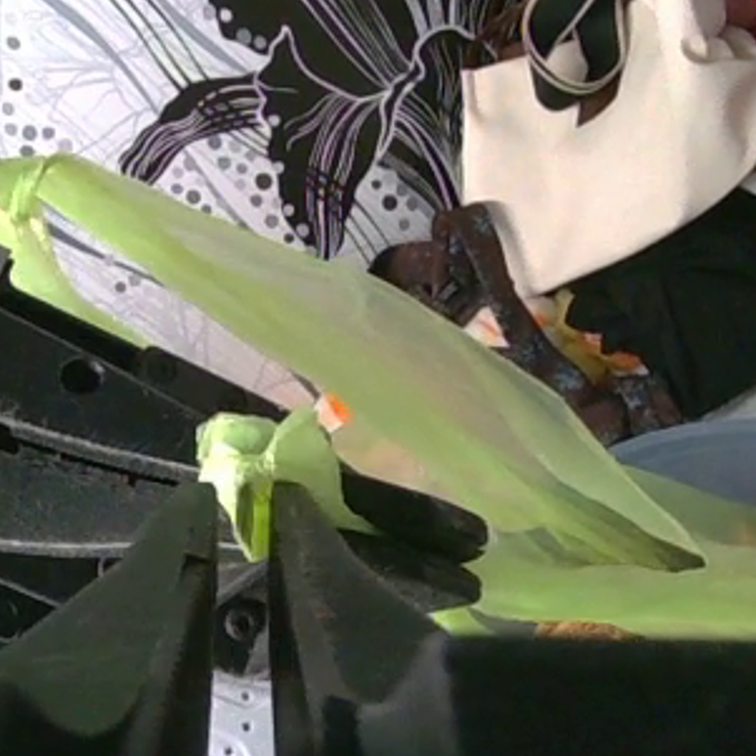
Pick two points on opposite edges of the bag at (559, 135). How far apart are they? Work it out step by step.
Physical span ≈ 25.5 cm
Edge pixels: (463, 193), (739, 28)
Span in pixels = √((739 − 463)² + (193 − 28)²) = 322 px
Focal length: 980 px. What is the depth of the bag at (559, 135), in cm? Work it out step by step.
Depth = focal length × physical span / span in pixels = 980 × 25.5 / 322 = 77.6 cm
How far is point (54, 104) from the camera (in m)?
0.759
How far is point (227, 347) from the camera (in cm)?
90.6
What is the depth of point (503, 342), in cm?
80.6
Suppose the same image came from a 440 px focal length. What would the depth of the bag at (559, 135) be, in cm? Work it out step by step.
Depth = focal length × physical span / span in pixels = 440 × 25.5 / 322 = 34.8 cm
